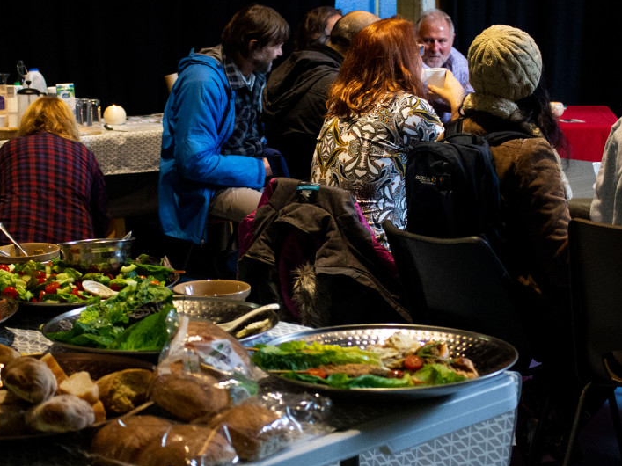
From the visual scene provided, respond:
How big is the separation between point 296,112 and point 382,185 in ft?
3.21

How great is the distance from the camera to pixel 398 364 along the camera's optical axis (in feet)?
3.77

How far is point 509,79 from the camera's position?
7.24 ft

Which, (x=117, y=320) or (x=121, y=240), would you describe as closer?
(x=117, y=320)

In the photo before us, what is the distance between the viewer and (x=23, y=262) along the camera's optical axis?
181 cm

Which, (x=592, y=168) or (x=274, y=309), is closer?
(x=274, y=309)

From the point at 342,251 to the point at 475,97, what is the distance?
57 cm

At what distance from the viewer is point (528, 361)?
6.63 feet

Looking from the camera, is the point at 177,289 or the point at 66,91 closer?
the point at 177,289

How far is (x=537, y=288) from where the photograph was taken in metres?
2.07

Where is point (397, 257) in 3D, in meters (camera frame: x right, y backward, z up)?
(0.21, -2.06, -0.06)

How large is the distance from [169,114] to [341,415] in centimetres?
296

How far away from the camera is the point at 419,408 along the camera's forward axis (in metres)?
1.06

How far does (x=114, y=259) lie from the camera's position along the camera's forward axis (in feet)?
5.75

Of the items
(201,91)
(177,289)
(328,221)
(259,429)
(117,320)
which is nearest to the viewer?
(259,429)

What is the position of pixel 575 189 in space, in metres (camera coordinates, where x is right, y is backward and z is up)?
(1.09, -3.40, 0.18)

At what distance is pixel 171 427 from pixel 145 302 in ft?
1.59

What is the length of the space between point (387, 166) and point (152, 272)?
3.61 feet

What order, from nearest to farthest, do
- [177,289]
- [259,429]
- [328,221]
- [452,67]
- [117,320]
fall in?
[259,429], [117,320], [177,289], [328,221], [452,67]

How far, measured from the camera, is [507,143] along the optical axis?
212 cm

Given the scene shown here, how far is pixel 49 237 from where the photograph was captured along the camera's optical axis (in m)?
3.29

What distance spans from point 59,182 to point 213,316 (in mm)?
2108

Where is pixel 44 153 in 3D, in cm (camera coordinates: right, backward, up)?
(-104, -330, 31)
